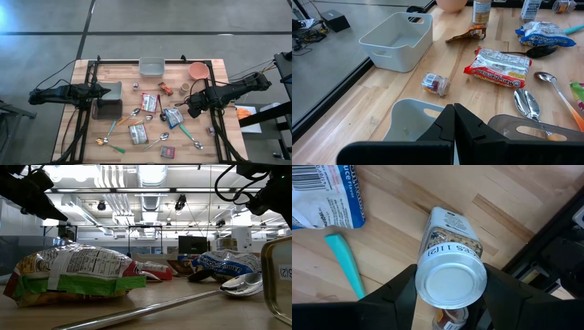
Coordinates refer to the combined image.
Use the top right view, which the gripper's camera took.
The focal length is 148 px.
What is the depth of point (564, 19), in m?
0.522
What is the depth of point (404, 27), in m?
0.511
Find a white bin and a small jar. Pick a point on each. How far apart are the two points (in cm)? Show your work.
White bin: at (399, 41), depth ≈ 49.8 cm
Small jar: at (435, 84), depth ≈ 31.1 cm
Offset across the image ≈ 19.2 cm
Depth offset = 49.8 - 31.1 = 18.7 cm
Distance = √(offset across the image² + depth offset²) = √(19.2² + 18.7²) = 26.8 cm
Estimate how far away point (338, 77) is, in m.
1.799
